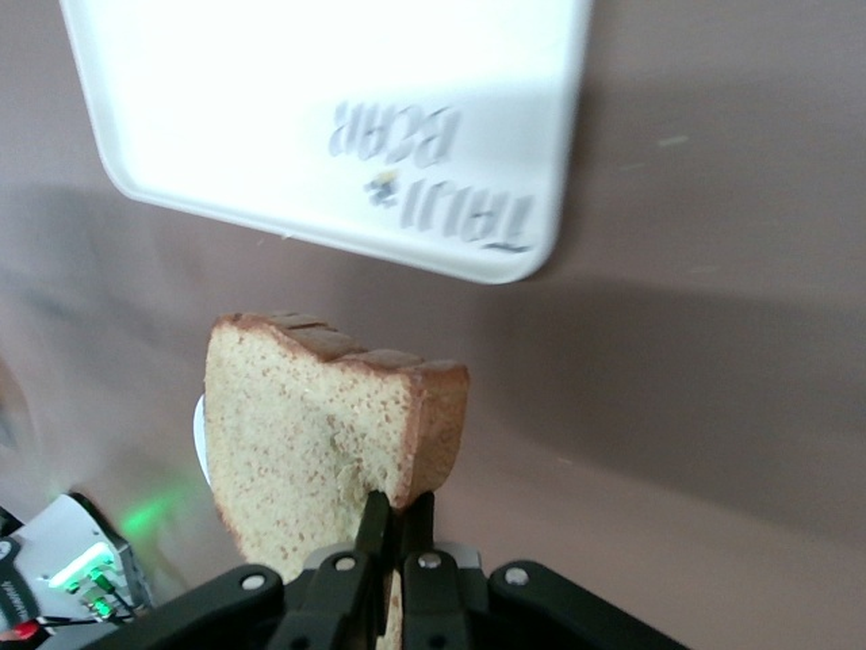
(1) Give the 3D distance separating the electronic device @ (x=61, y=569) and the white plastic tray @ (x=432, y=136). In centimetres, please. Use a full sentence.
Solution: From the electronic device @ (x=61, y=569) to the white plastic tray @ (x=432, y=136) it is 89.7 cm.
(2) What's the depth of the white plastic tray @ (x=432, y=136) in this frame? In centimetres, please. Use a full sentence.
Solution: The distance between the lens and the white plastic tray @ (x=432, y=136) is 27.9 cm.
